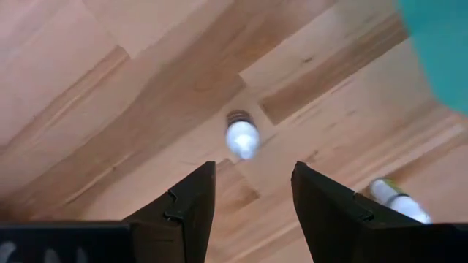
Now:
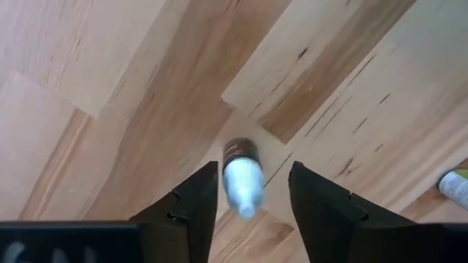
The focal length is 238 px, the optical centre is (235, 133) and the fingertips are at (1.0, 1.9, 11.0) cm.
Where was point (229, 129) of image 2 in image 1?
[236, 101]
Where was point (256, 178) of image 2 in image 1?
[248, 144]
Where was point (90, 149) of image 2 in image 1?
[117, 83]
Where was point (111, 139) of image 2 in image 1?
[138, 80]
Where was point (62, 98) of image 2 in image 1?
[108, 33]
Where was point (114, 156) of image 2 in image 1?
[135, 96]
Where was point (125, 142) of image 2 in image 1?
[149, 86]
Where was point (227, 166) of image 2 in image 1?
[231, 126]
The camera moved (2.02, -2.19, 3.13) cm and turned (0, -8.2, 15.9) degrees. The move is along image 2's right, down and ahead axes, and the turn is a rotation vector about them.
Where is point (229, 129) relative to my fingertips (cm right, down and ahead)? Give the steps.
Match in image 1: (236, 101)
Lens distortion: small
With the camera's turn undone = (236, 101) rotated by (0, 8.2, -15.9) degrees = (261, 97)
Disparity in x = 261 - 229 = 32 px
Pixels from centre = 261 - 235 = 26 px
Depth = (focal length × move right - pixels from centre × move ahead) / disparity = (238 × 2.02 - 26 × 3.13) / 32 = (480.76 - 81.38) / 32 = 399.38 / 32 = 12.5 cm
Right of the camera = (x - centre x) × depth / focal length = (229 - 235) × 12.5 / 238 = -0.3 cm
Down from the camera = (y - centre y) × depth / focal length = (129 - 133) × 12.5 / 238 = -0.2 cm
From the fingertips = (right, down, depth) - fingertips = (-0.3, -0.2, 12.5) - (1.0, 1.9, 11.0) = (-1.3, -2.1, 1.5) cm
Is that point where the fingertips would close? no
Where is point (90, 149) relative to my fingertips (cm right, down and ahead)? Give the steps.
Match in image 1: (117, 83)
Lens distortion: small
With the camera's turn undone = (117, 83) rotated by (0, 8.2, -15.9) degrees = (148, 114)
Disparity in x = 148 - 90 = 58 px
Pixels from centre = 148 - 235 = -87 px
Depth = (focal length × move right - pixels from centre × move ahead) / disparity = (238 × 2.02 - (-87) × 3.13) / 58 = (480.76 - (-272.31)) / 58 = 753.07 / 58 = 13.0 cm
Right of the camera ≈ -8.1 cm
Down from the camera ≈ 0.9 cm
From the fingertips = (right, down, depth) - fingertips = (-8.1, 0.9, 13.0) - (1.0, 1.9, 11.0) = (-9.1, -1.0, 2.0) cm
Is that point where the fingertips would close? no
